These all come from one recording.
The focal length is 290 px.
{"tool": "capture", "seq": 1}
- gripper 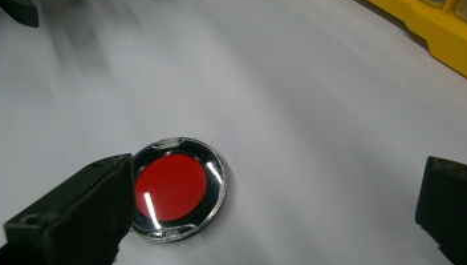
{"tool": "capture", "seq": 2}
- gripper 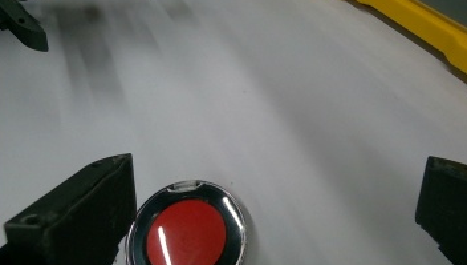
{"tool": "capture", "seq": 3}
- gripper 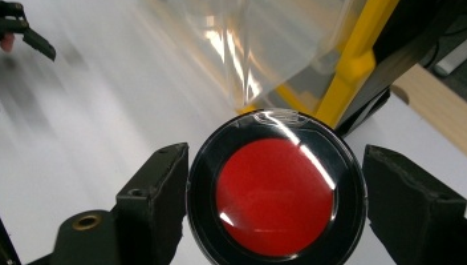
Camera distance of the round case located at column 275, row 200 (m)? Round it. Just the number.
0.08
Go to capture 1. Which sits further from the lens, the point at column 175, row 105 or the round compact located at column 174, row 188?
point at column 175, row 105
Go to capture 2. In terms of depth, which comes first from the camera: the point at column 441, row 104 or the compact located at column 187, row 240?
compact located at column 187, row 240
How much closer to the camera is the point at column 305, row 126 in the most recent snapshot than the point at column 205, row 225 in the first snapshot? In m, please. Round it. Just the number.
0.06
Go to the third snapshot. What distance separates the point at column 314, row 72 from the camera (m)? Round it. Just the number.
0.22
